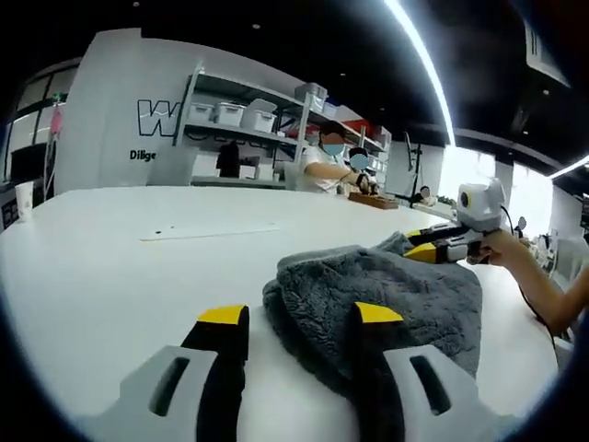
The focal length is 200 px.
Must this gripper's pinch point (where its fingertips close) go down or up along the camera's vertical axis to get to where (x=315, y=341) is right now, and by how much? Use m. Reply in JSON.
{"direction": "down", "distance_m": 0.020}

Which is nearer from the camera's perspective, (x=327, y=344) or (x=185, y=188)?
(x=327, y=344)

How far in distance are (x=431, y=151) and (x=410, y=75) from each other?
10.006 feet

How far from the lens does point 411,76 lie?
2082mm

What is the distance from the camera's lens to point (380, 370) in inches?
1.91

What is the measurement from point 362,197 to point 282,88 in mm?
2648

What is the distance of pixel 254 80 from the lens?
2.352 meters

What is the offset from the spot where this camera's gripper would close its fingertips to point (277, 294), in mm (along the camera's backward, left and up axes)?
(-16, 13, -5)

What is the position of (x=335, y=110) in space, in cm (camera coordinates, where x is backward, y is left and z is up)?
(-285.2, -63.4, 185.8)

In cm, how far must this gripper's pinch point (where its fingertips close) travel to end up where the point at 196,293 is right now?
9.5

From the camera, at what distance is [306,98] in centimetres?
227.3

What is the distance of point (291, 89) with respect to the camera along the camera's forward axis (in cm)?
282.7

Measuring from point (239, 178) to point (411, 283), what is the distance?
2.303 meters

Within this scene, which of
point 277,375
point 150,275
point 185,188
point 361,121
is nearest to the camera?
point 277,375

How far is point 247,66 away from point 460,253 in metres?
3.246

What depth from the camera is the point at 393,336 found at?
0.220 ft

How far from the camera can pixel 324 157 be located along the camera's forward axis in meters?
1.474

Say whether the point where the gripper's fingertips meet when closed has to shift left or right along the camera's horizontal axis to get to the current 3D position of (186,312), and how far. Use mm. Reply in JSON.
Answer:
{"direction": "left", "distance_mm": 86}

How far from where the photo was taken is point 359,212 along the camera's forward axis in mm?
786

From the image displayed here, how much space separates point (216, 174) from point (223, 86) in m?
1.095

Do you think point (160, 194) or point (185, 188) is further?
point (185, 188)

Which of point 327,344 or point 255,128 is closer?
point 327,344

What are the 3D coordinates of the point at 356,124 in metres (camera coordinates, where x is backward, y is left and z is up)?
(-4.067, -1.395, 2.271)

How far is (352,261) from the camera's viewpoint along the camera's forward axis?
148 mm

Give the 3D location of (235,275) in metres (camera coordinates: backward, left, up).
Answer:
(-0.197, 0.067, -0.059)

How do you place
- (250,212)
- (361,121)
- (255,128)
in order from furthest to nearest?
(361,121) → (255,128) → (250,212)

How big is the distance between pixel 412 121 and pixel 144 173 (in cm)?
551.9
